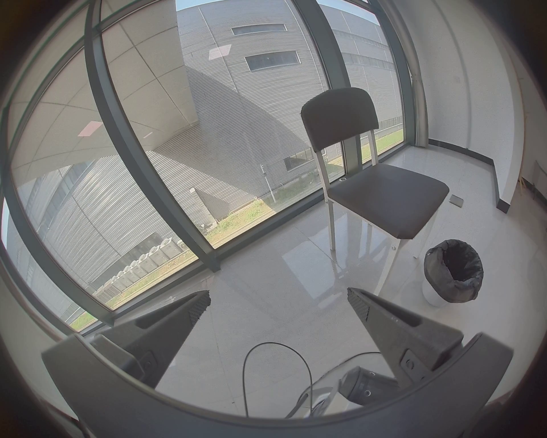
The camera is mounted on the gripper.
> Is point column 277, row 116 farther from the camera than point column 163, row 162?
[A] Yes
[B] No
[A] Yes
> Work out how far point column 151, row 156 is from the camera's viewpoint.
[A] 1.316 m
[B] 0.663 m
[C] 0.168 m
[D] 0.334 m
[B] 0.663 m
> the depth at point column 229, row 152?
[A] 0.870 m
[B] 0.425 m
[A] 0.870 m
